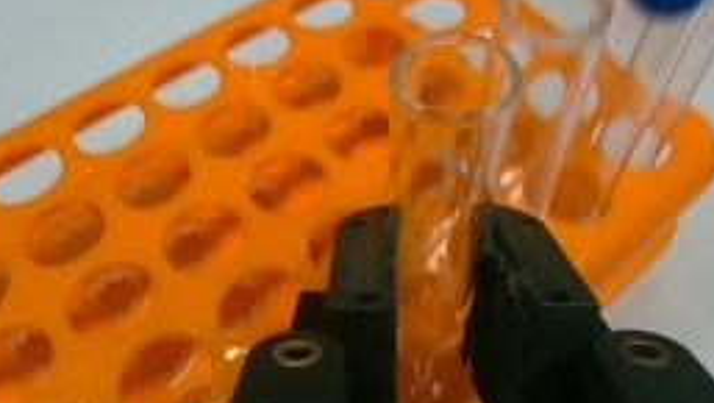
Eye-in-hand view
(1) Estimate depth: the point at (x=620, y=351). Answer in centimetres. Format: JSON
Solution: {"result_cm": 7.0}
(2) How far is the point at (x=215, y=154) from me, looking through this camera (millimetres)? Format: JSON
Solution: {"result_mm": 148}
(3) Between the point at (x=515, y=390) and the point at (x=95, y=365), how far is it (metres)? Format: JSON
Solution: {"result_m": 0.081}
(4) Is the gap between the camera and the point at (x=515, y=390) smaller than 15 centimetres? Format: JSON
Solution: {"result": true}
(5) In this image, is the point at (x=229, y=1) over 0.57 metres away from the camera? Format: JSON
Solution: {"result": false}
